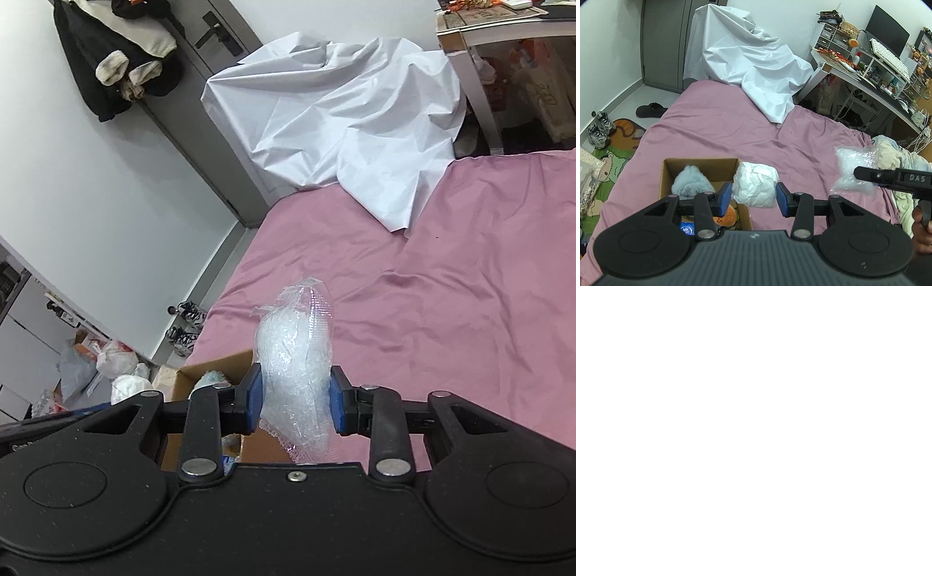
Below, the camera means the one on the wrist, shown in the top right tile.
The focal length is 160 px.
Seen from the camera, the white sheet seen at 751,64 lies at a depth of 0.75 m.
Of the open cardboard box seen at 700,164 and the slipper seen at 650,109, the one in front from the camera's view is the open cardboard box.
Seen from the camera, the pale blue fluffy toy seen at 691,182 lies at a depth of 0.29 m.
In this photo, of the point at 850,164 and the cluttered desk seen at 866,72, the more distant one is the cluttered desk seen at 866,72.
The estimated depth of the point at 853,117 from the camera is 1.10 m.
